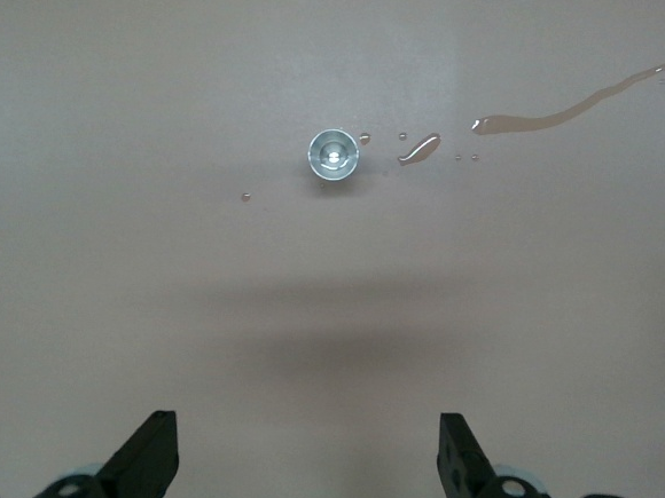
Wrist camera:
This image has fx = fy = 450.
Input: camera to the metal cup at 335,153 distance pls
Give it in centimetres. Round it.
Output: Approx. 53 centimetres
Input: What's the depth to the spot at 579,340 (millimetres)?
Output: Approx. 563 millimetres
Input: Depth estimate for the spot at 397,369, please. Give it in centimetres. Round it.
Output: Approx. 57 centimetres
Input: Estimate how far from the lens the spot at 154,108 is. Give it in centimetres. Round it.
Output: Approx. 53 centimetres
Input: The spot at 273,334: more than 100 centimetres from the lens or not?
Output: No
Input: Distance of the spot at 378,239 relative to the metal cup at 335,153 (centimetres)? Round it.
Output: Approx. 12 centimetres
